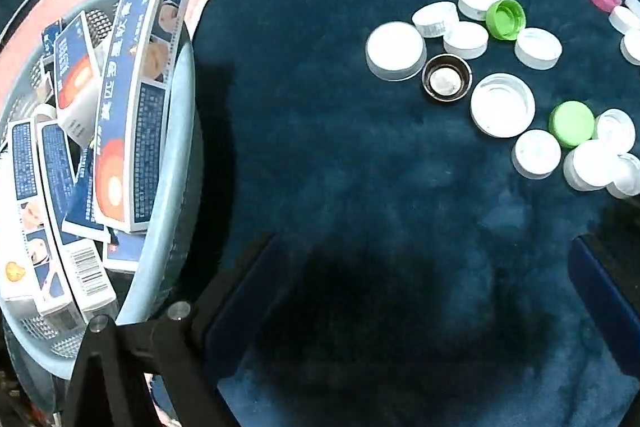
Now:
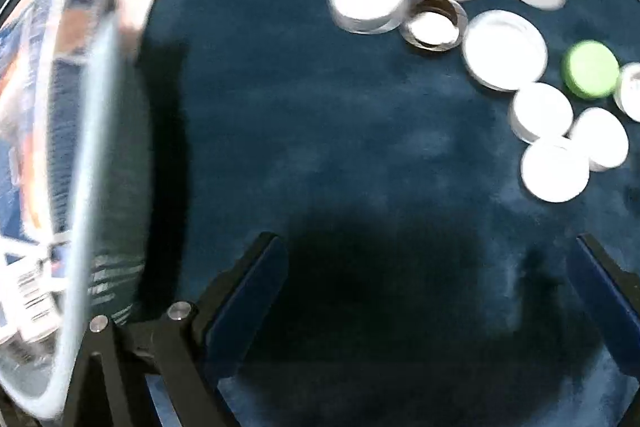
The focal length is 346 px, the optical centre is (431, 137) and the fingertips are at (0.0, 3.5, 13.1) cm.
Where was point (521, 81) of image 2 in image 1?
[512, 131]
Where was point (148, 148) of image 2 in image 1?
[199, 154]
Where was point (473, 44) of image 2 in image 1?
[476, 99]
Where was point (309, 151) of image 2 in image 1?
[336, 172]
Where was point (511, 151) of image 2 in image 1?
[499, 185]
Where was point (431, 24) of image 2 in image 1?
[444, 78]
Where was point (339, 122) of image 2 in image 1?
[363, 151]
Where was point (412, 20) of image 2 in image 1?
[429, 73]
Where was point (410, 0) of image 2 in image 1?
[428, 56]
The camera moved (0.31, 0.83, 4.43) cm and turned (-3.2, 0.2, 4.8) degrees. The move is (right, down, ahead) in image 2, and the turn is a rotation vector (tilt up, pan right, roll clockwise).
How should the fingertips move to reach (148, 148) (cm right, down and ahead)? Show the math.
Match in image 1: (199, 154)
Lens distortion: too large to triangulate
Depth ≈ 13.6 cm
Right of the camera ≈ -14.8 cm
Down from the camera ≈ 0.6 cm
Offset = (right, down, depth) - fingertips = (-14.8, 0.6, 13.6) - (0.0, 3.5, 13.1) = (-14.8, -2.9, 0.5) cm
Would the fingertips close on that exact spot? no
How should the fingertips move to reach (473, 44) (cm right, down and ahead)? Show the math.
Match in image 1: (476, 99)
Lens distortion: small
With the camera's turn undone = (476, 99) rotated by (3.2, -0.2, -4.8) degrees = (471, 76)
Shift in y = 76 - 44 = 32 px
Pixels from centre = 76 - 137 = -61 px
Depth = (focal length · move down - pixels from centre · move ahead) / shift = (346 · 0.83 - (-61) · 4.43) / 32 = (287.18 - (-270.23)) / 32 = 557.41 / 32 = 17.4 cm
Right of the camera ≈ 2.2 cm
Down from the camera ≈ -4.9 cm
Offset = (right, down, depth) - fingertips = (2.2, -4.9, 17.4) - (0.0, 3.5, 13.1) = (2.2, -8.4, 4.3) cm
Would the fingertips close on that exact spot? no
